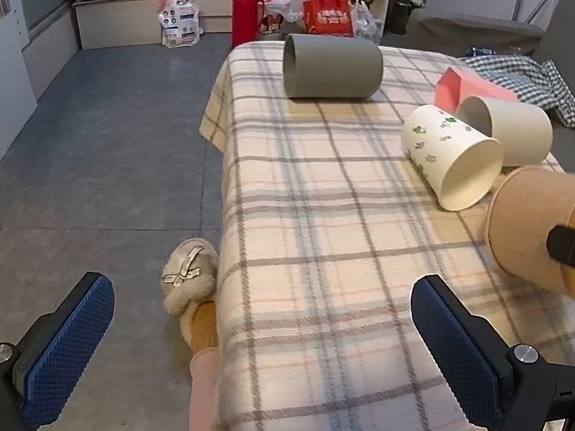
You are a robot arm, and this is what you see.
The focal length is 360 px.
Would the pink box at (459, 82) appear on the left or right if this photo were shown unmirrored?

Right

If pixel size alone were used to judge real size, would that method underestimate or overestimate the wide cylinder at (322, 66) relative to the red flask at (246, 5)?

Overestimate

